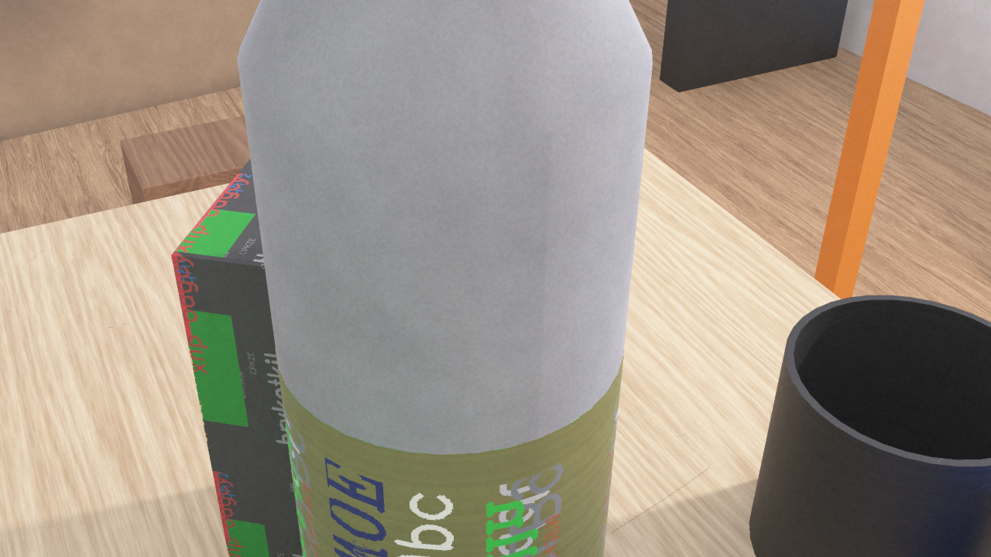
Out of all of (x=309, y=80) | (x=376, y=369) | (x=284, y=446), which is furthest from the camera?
(x=284, y=446)

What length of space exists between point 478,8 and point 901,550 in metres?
0.256

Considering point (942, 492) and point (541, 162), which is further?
point (942, 492)

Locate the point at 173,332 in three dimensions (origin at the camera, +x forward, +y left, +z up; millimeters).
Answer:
(529, 156, -26)

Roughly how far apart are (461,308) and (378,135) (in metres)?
0.041

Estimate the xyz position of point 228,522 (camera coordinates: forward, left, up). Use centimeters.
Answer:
(35.0, 8.6, -7.9)

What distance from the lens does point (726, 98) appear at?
9.305ft

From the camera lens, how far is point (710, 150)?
8.531ft

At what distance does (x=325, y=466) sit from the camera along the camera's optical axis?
0.258 m

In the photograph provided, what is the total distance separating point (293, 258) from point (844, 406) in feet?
0.937

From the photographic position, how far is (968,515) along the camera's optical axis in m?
0.350

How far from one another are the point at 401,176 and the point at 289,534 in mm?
183

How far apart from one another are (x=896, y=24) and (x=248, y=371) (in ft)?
4.996

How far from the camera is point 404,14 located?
195mm

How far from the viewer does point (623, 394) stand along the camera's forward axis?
49.5cm

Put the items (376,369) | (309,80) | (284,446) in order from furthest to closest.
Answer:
1. (284,446)
2. (376,369)
3. (309,80)

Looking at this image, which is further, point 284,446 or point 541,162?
point 284,446

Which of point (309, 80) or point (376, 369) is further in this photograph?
point (376, 369)

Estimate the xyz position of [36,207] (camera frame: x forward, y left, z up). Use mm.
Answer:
(2350, 990, 153)

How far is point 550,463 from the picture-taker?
0.254 meters

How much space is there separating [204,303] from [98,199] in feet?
7.332

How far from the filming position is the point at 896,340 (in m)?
0.420

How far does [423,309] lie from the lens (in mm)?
219
